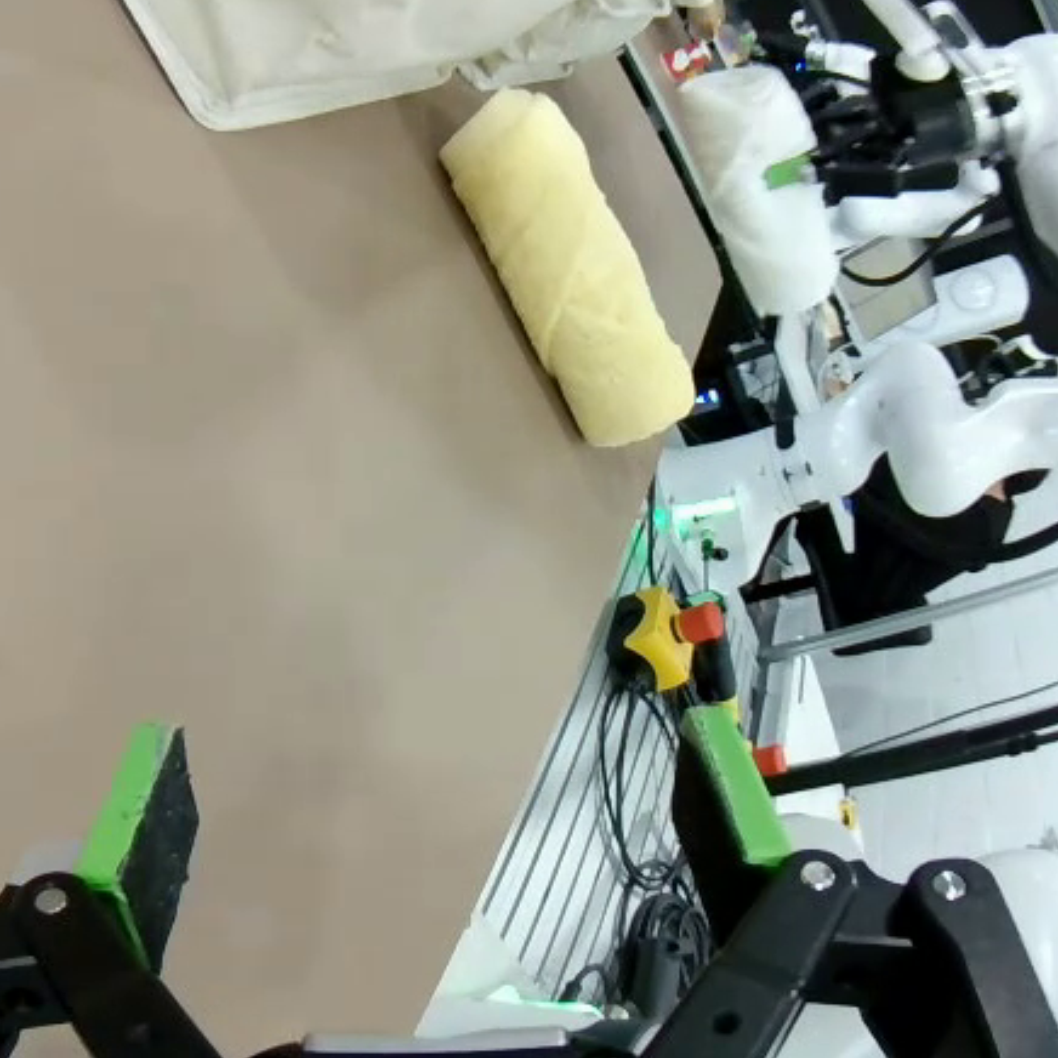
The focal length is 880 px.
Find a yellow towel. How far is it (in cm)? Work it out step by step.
Position in the image: (566, 260)
Edges: (486, 103), (651, 438)
Apparent span = √((651 - 486)² + (438 - 103)²) = 373 px
Real span ≈ 22.0 cm
Depth = focal length × real span / apparent span = 880 × 22.0 / 373 = 51.9 cm
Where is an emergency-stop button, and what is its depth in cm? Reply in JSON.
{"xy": [653, 632], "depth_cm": 81.6}
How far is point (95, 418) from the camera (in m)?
0.259
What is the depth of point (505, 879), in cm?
59.9
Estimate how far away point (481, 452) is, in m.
0.443
